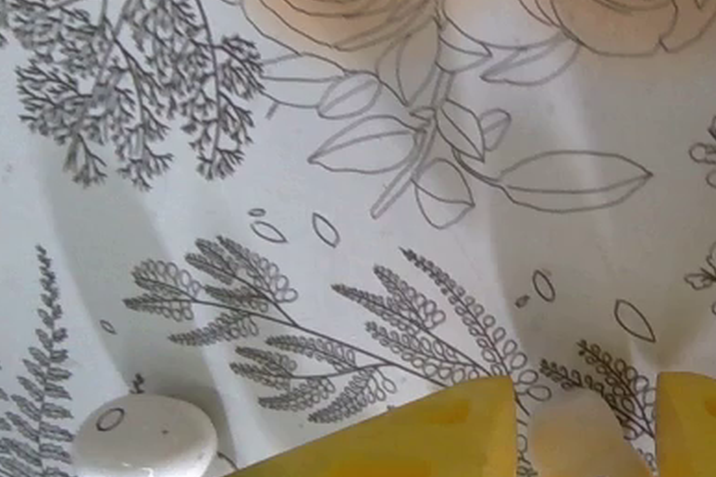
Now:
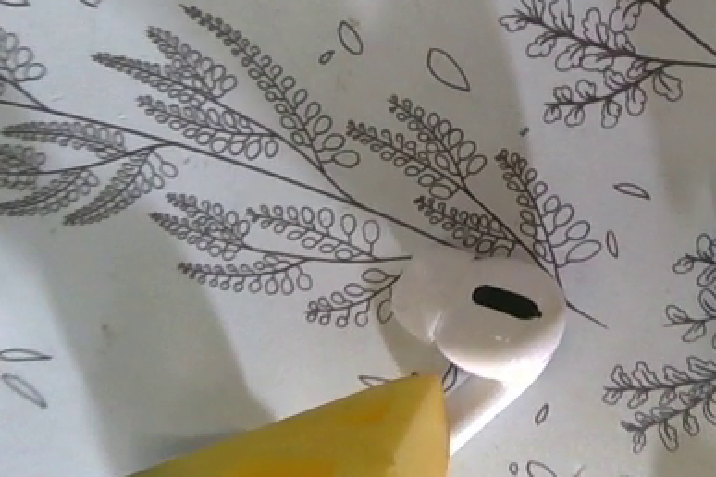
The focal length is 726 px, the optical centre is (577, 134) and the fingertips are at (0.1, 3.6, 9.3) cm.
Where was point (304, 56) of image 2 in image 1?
[503, 299]
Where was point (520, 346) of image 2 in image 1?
out of view
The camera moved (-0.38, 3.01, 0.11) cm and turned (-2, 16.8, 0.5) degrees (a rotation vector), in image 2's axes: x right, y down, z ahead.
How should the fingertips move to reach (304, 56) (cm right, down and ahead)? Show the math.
Same point in image 1: (503, 299)
Lens distortion: small
With the camera's turn undone = (503, 299) rotated by (2, -16.8, -0.5) degrees = (277, 286)
Disparity in y = 286 - 56 = 230 px
Pixels from centre = 286 - 134 = 152 px
Depth = (focal length * move down - pixels from centre * move ahead) / disparity = (726 * 3.01 - 152 * 0.11) / 230 = (2185.26 - 16.72) / 230 = 2168.54 / 230 = 9.4 cm
Right of the camera = (x - centre x) * depth / focal length = (304 - 577) * 9.4 / 726 = -3.5 cm
Down from the camera = (y - centre y) * depth / focal length = (56 - 134) * 9.4 / 726 = -1.0 cm
From the fingertips = (right, down, depth) - fingertips = (-3.5, -1.0, 9.4) - (0.1, 3.6, 9.3) = (-3.6, -4.6, 0.1) cm
Would closing now pinch that exact spot? no
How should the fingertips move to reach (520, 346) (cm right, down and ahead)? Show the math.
Same point in image 1: out of view, so can't triangulate
Depth ≈ 9.6 cm
Right of the camera = (x - centre x) * depth / focal length = (520 - 577) * 9.6 / 726 = -0.8 cm
Down from the camera = (y - centre y) * depth / focal length = (346 - 134) * 9.6 / 726 = 2.8 cm
From the fingertips = (right, down, depth) - fingertips = (-0.8, 2.8, 9.6) - (0.1, 3.6, 9.3) = (-0.9, -0.8, 0.3) cm
Would closing now pinch that exact spot? maybe
